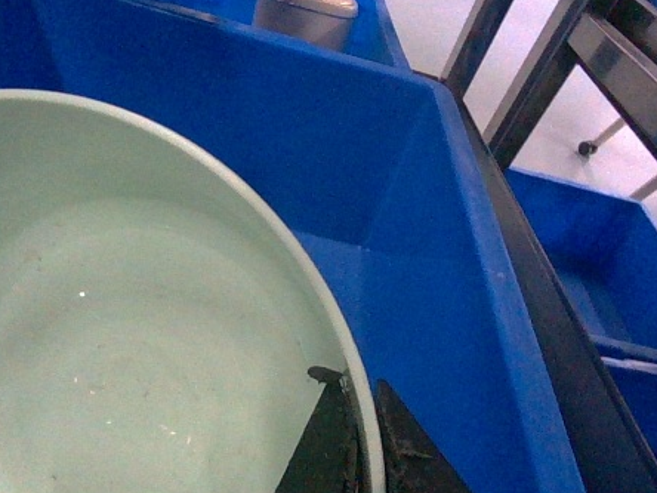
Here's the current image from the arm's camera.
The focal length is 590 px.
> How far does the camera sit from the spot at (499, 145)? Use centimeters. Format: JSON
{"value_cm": 92.2}
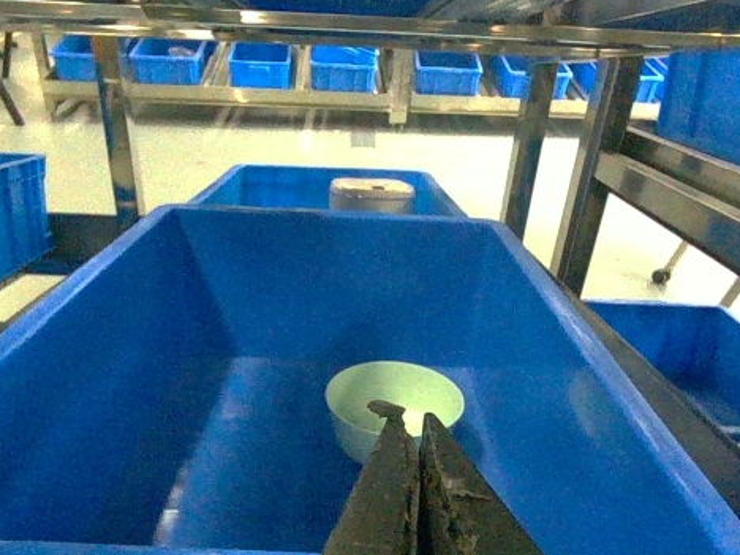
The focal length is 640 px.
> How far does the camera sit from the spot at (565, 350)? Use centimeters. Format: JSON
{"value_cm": 41.0}
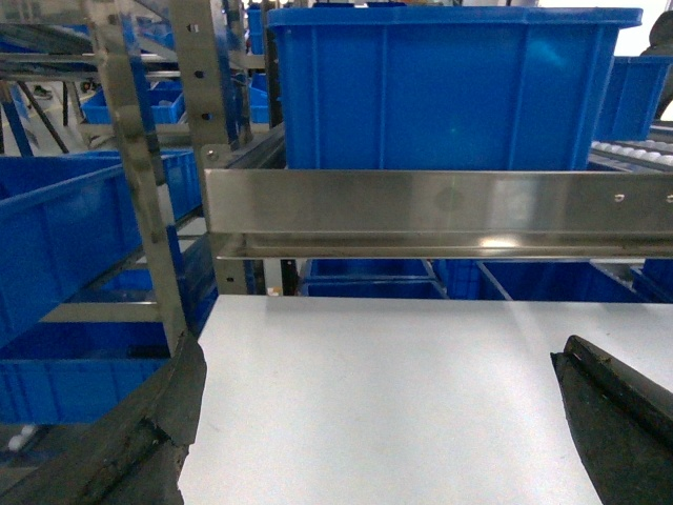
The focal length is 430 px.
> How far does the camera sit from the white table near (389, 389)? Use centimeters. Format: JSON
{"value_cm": 43.4}
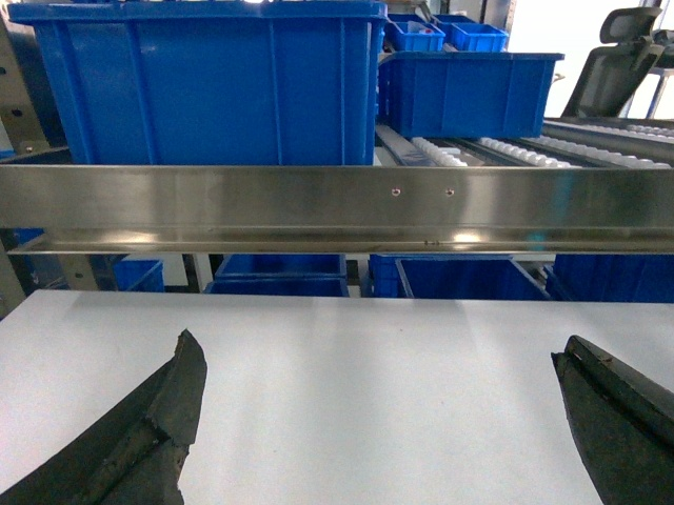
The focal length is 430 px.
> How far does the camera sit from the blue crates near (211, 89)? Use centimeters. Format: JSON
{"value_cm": 42.6}
